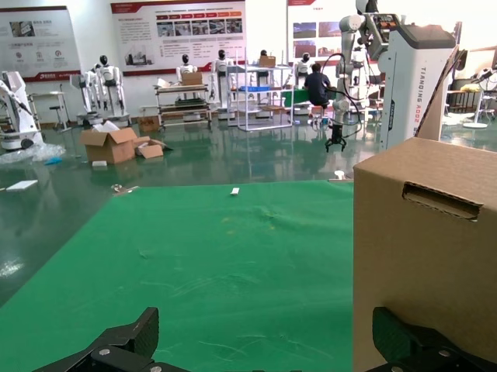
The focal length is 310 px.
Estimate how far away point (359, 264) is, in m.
0.21
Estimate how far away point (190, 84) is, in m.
5.45
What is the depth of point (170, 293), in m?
0.51
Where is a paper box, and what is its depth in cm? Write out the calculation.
Position in the image: (190, 77)
Edges: (182, 79), (202, 79)
Size in the image = 202 - 182 = 20 px
Actual size: about 35.7 cm
Distance from the camera = focal length * actual size / size in the image = 310 * 35.7 / 20 = 553.4 cm
